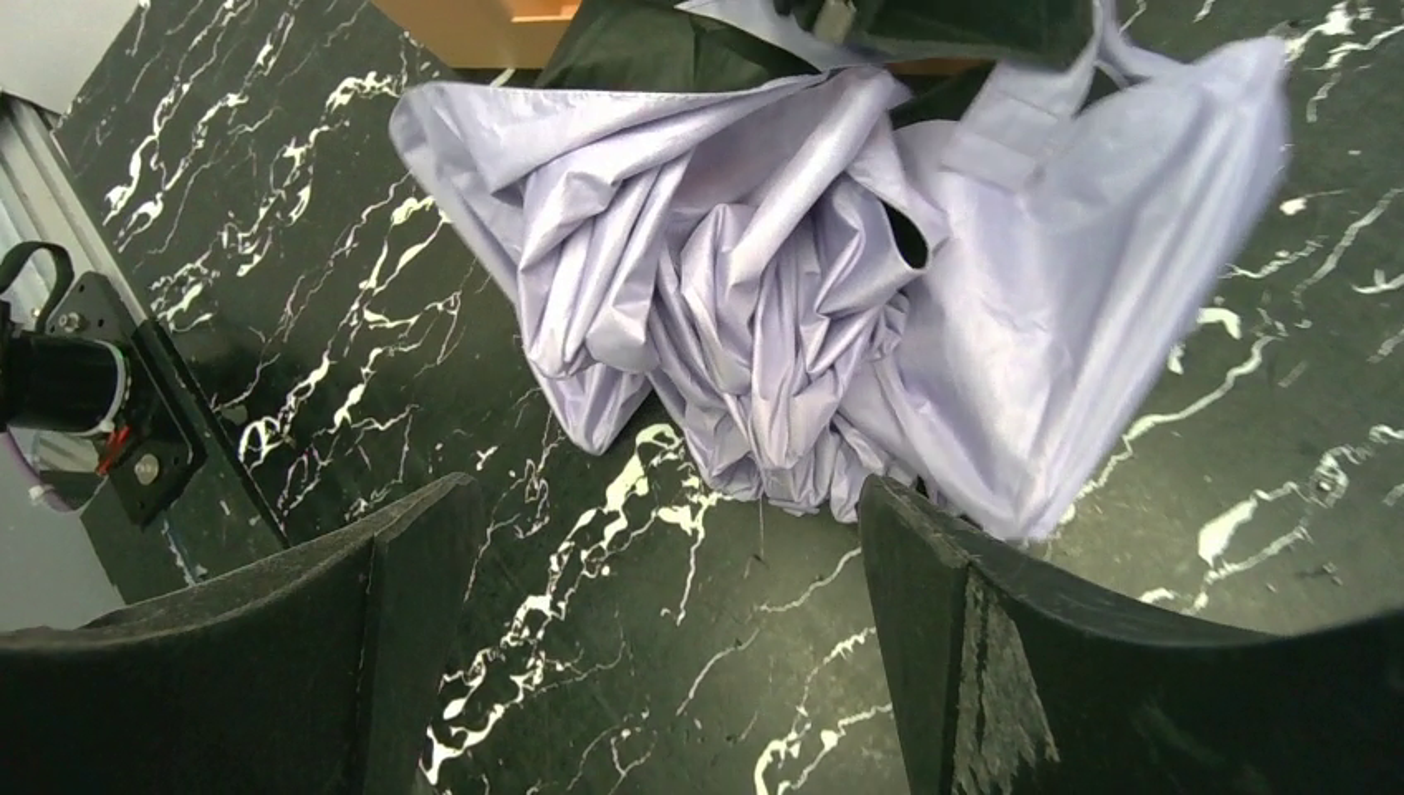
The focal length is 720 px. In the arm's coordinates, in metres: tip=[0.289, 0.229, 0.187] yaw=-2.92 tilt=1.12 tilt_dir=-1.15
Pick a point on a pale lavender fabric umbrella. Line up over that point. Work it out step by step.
Pale lavender fabric umbrella: at (937, 355)
Going straight down, the gripper lands at: (831, 521)
Error right in the image ≈ 0.052 m
Error up in the image ≈ 0.048 m
Image right, in the arm's axes = (cos(yaw), sin(yaw)) = (cos(-2.92), sin(-2.92)) = (-0.976, -0.220)
Image up, in the arm's axes = (-sin(yaw), cos(yaw)) = (0.220, -0.976)
Move = error right · image right + error up · image up = 0.052 · (-0.976, -0.220) + 0.048 · (0.220, -0.976) = (-0.040, -0.058) m
New position = tip + move = (0.289, 0.229) + (-0.040, -0.058) = (0.249, 0.171) m
Distance to move = √((-0.040)² + (-0.058)²) = 0.070 m
Lined up to begin with (within 0.02 m)? 0.070 ≥ 0.02, so no
